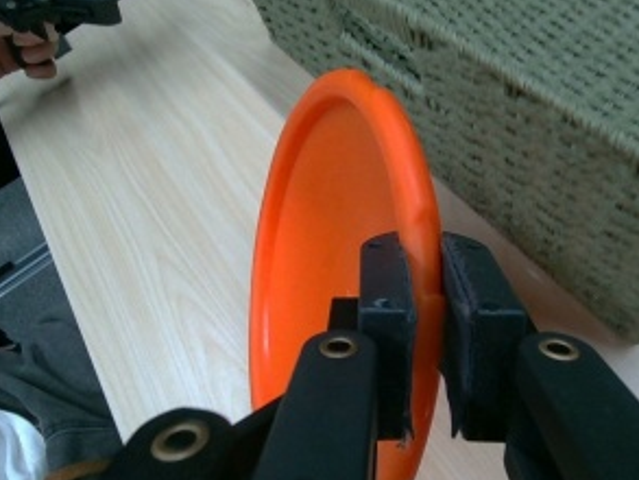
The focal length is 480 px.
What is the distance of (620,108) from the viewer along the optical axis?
0.280 meters

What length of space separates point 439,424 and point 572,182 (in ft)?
0.432

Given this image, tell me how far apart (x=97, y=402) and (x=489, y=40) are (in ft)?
1.442

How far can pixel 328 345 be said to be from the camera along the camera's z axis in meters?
0.072

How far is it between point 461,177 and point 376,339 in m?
0.212

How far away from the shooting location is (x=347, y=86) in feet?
0.541

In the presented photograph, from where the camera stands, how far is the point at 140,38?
0.515m

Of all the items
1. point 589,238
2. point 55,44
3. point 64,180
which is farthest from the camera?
point 55,44

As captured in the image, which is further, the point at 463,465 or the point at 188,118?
the point at 188,118

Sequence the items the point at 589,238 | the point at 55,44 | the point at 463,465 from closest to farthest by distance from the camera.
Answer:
the point at 589,238
the point at 463,465
the point at 55,44

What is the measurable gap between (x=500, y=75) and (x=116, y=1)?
13.37 inches

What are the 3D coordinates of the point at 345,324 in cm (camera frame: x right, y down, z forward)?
(0.5, 1.5, 8.7)

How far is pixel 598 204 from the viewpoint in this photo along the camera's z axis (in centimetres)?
17.2

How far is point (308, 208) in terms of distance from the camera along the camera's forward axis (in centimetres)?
23.5

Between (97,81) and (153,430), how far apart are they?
1.698 ft

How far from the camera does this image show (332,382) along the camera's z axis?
2.48 inches

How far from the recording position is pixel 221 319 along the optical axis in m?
0.308

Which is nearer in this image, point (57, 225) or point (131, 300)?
point (131, 300)

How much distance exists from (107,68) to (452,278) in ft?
1.695

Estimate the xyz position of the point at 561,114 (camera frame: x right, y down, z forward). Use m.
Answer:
(0.086, -0.045, 0.160)

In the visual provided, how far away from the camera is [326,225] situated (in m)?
0.222

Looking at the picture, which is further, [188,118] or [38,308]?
[38,308]

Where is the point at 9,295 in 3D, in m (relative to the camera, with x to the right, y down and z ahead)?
(-0.847, 0.153, 1.404)
